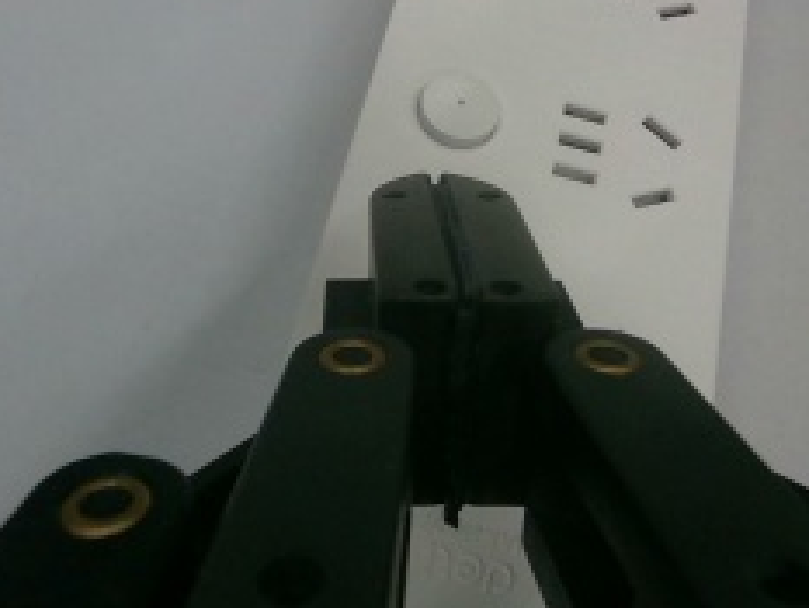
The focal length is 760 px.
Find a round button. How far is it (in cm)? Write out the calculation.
Position in the image: (463, 112)
Endpoints: (418, 111), (498, 111)
Span in the image = 498 - 418 = 80 px
Real span ≈ 1.5 cm
Distance from the camera = focal length · real span / span in the image = 760 · 1.5 / 80 = 14.2 cm
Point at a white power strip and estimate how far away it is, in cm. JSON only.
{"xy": [585, 119], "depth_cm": 14.1}
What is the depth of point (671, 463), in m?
0.062
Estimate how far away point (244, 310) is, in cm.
15.0
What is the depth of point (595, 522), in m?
0.067
